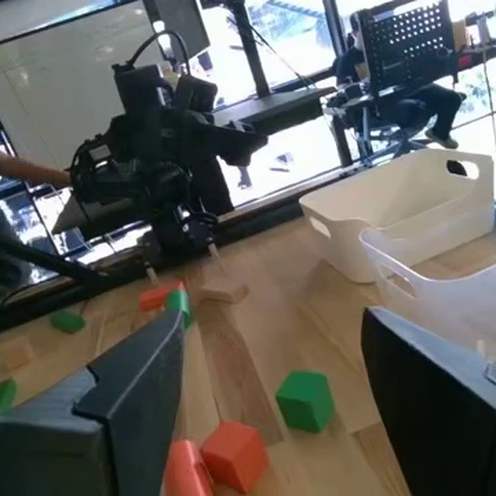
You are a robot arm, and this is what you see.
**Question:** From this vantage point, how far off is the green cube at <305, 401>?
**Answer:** Roughly 31.5cm

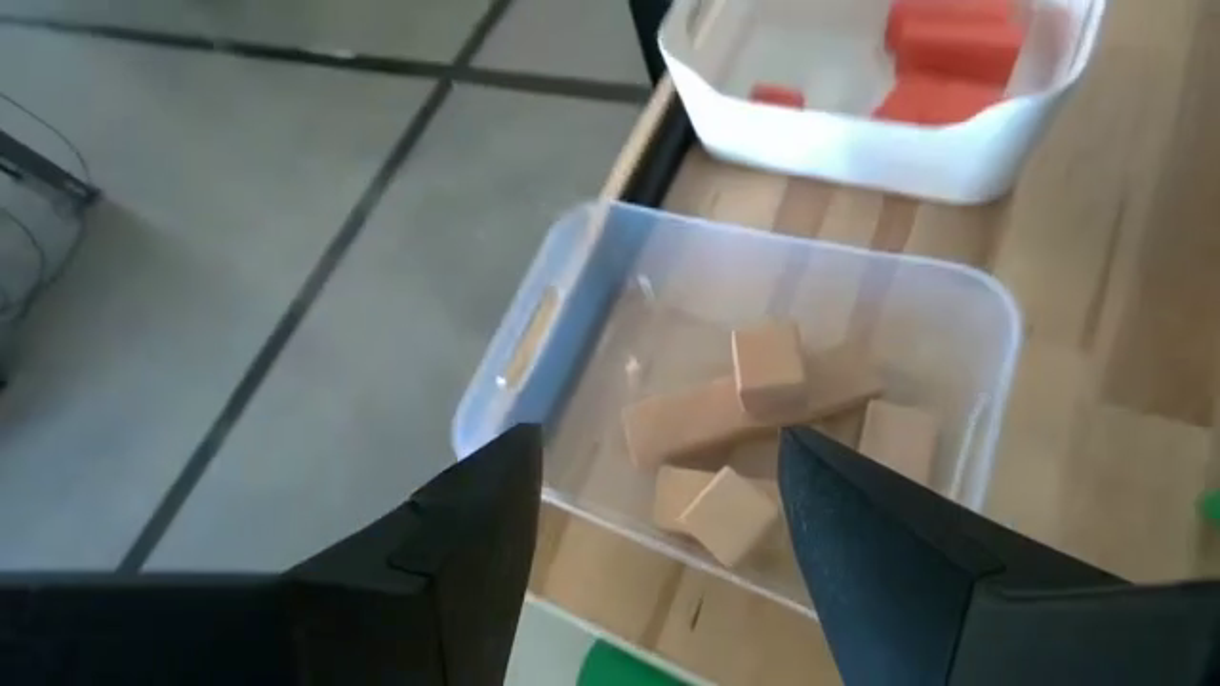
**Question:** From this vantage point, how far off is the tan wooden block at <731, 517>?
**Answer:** Roughly 25.0cm

